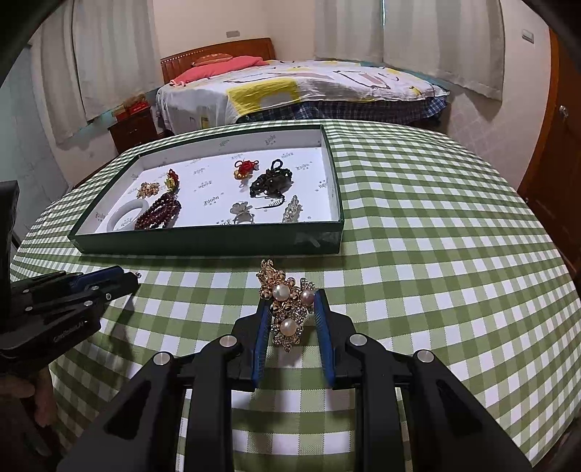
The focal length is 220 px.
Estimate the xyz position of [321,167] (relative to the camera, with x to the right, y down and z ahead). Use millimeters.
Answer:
(35, -94, 264)

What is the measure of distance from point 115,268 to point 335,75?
0.955 metres

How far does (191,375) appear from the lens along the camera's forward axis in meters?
0.060

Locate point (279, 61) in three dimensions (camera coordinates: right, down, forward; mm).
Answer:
(-157, -2046, 1890)

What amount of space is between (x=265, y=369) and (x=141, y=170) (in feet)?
1.286

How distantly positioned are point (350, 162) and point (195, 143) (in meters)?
0.240

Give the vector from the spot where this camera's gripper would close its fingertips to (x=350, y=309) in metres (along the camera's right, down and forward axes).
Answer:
(0.037, 0.008, 0.013)

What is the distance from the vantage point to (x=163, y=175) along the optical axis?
0.975 feet

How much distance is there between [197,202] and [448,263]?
0.263 meters

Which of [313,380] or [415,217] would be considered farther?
[415,217]

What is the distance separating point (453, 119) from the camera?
1057 mm

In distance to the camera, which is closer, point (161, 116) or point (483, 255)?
point (483, 255)

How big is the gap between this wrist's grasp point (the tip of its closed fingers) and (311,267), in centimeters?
4.5

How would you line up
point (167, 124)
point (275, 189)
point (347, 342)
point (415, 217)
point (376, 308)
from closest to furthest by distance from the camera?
point (347, 342) → point (376, 308) → point (415, 217) → point (275, 189) → point (167, 124)

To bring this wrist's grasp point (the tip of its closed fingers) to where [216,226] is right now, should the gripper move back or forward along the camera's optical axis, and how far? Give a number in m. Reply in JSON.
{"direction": "forward", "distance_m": 0.023}

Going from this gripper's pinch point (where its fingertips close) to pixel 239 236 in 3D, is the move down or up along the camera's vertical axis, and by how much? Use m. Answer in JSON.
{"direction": "up", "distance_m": 0.041}

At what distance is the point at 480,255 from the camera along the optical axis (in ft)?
0.521

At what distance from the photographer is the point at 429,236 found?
7.10 inches

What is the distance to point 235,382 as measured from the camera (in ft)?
0.200

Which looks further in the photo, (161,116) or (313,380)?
(161,116)

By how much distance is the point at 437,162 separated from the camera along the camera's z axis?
278 millimetres

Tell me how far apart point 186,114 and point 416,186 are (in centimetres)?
102.5

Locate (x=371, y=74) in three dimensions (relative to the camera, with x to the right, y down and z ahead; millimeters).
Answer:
(399, -864, 845)

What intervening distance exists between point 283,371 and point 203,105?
77.8 centimetres

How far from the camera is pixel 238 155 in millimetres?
309

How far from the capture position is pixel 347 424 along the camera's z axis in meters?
0.092

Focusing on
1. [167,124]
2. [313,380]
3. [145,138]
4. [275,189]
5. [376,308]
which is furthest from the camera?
[145,138]
